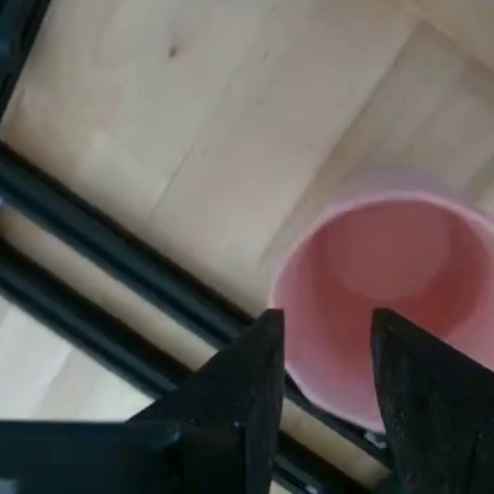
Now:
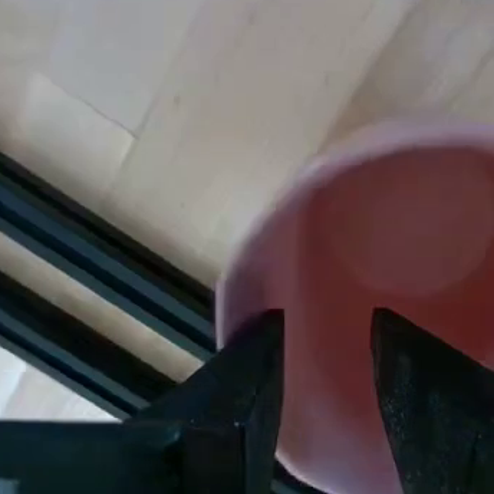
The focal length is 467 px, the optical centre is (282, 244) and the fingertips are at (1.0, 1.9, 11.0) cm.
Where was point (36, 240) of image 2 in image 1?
[89, 249]
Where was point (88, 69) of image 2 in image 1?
[139, 130]
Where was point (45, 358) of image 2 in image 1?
[87, 342]
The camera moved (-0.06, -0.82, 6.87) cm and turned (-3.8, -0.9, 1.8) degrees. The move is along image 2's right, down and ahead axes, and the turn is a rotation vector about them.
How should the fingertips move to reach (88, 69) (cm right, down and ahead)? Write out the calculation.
Same point in image 1: (139, 130)
Lens distortion: small
Without the rotation = (139, 130) rotated by (3.8, 0.9, -1.8) degrees = (140, 102)
Shift in x = 140 - 88 = 52 px
Pixels from centre = 140 - 282 = -142 px
Depth = (focal length * move right - pixels from centre * move ahead) / shift = (467 * (-0.06) - (-142) * 6.87) / 52 = (-28.02 - (-975.54)) / 52 = 947.52 / 52 = 18.2 cm
Right of the camera = (x - centre x) * depth / focal length = (88 - 282) * 18.2 / 467 = -7.6 cm
Down from the camera = (y - centre y) * depth / focal length = (69 - 244) * 18.2 / 467 = -6.8 cm
Offset = (right, down, depth) - fingertips = (-7.6, -6.8, 18.2) - (1.0, 1.9, 11.0) = (-8.6, -8.7, 7.2) cm
Would closing now pinch that exact spot? no
